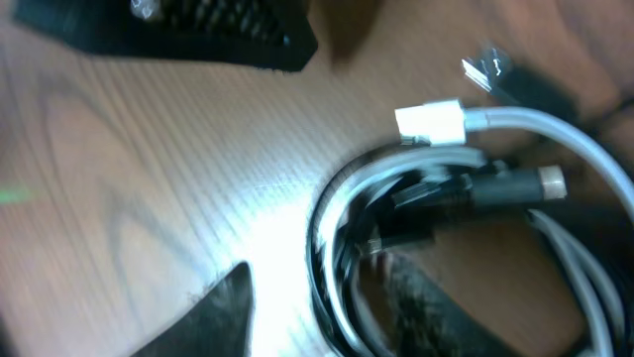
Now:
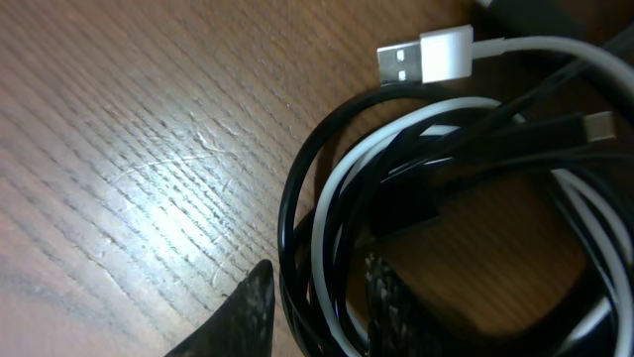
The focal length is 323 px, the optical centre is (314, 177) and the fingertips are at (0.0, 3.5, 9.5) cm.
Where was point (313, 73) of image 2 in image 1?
[372, 131]
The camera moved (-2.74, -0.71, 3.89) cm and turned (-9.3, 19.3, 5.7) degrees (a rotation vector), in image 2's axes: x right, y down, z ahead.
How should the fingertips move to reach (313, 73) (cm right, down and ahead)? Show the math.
Match in image 1: (372, 131)
Lens distortion: small
With the camera's turn undone = (372, 131) rotated by (9.3, -19.3, -5.7) degrees = (254, 75)
Disparity in x = 254 − 313 = -59 px
Pixels from centre = 254 − 314 = -60 px
Depth = (focal length × move right − pixels from centre × move ahead) / disparity = (323 × (-2.74) − (-60) × 3.89) / (-59) = (-885.02 − (-233.4)) / (-59) = -651.62 / (-59) = 11.0 cm
Right of the camera = (x − centre x) × depth / focal length = (313 − 314) × 11.0 / 323 = 0.0 cm
Down from the camera = (y − centre y) × depth / focal length = (73 − 177) × 11.0 / 323 = -3.5 cm
From the fingertips = (right, down, depth) − fingertips = (0.0, -3.5, 11.0) − (0.0, 3.5, 9.5) = (0.0, -7.0, 1.5) cm
Between the fingers? no
